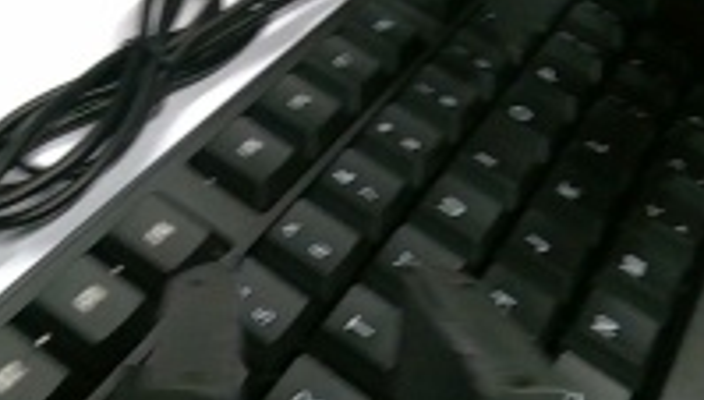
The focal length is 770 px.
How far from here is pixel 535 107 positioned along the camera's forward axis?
0.19 metres

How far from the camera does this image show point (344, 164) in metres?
0.16

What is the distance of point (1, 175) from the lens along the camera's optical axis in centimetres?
15.1

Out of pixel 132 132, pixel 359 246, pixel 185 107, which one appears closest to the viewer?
pixel 359 246

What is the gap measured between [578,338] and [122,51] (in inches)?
4.76

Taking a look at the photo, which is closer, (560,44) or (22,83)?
(22,83)

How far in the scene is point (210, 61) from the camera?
20.0cm

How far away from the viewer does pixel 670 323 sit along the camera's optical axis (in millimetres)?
170

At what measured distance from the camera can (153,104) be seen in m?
0.18

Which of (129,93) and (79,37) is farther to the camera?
(79,37)

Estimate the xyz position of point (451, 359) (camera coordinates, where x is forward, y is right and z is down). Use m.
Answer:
(0.084, 0.010, 0.017)

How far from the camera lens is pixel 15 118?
0.556 feet

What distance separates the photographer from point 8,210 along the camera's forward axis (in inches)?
6.04

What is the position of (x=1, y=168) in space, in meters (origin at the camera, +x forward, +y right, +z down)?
(0.152, -0.072, -0.007)

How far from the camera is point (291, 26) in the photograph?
0.728ft

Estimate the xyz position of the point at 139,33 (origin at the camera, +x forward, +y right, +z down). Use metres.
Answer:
(0.189, -0.053, -0.041)

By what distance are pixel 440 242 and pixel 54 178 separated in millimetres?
81

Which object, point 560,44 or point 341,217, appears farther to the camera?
point 560,44

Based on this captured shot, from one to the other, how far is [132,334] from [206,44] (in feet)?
0.32

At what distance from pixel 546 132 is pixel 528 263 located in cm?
4.1

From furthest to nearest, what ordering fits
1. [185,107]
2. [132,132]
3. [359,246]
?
[185,107], [132,132], [359,246]

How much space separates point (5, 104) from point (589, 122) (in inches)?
5.53

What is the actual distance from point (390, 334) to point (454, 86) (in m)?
0.07
